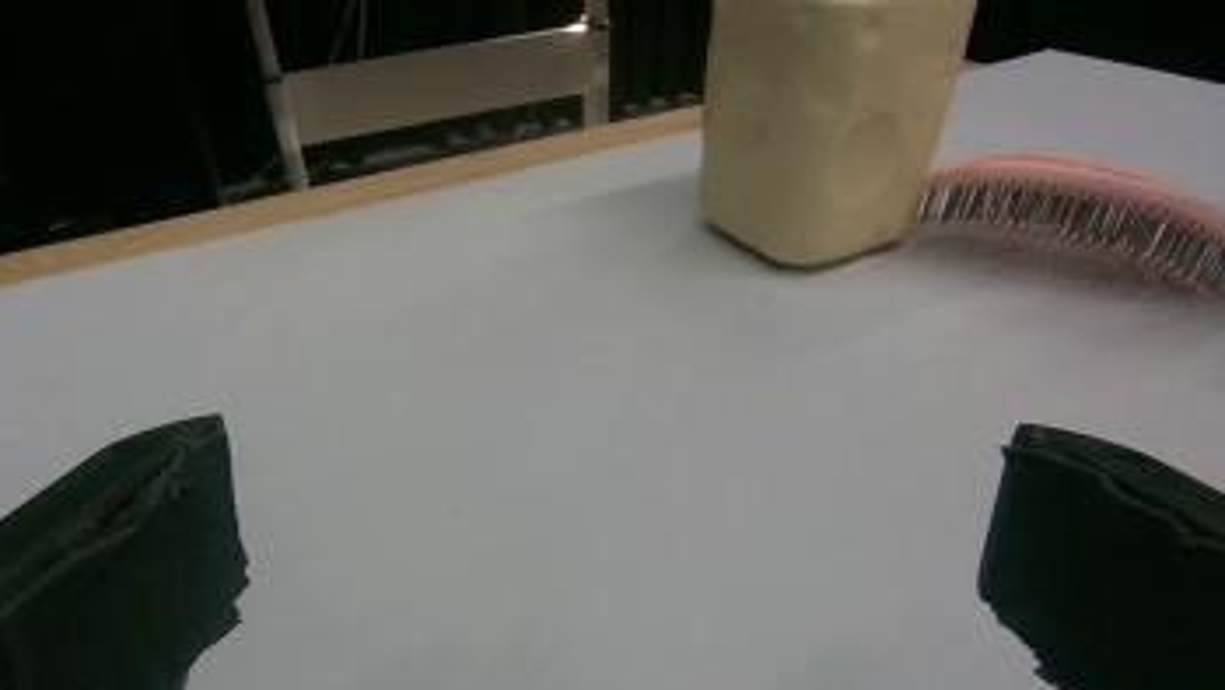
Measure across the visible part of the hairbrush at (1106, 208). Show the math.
Actual size ≈ 3.8 cm
Opposite edges: (1095, 258), (1115, 169)
Size in the image = √((1115 - 1095)² + (258 - 169)²) = 91 px
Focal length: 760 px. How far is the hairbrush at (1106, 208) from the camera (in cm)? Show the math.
Distance = focal length · actual size / size in the image = 760 · 3.8 / 91 = 31.7 cm
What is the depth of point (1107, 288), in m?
0.321
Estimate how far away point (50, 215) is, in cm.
164.1
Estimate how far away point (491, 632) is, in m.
0.199
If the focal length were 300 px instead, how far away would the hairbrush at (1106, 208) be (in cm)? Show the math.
Distance = focal length · actual size / size in the image = 300 · 3.8 / 91 = 12.5 cm
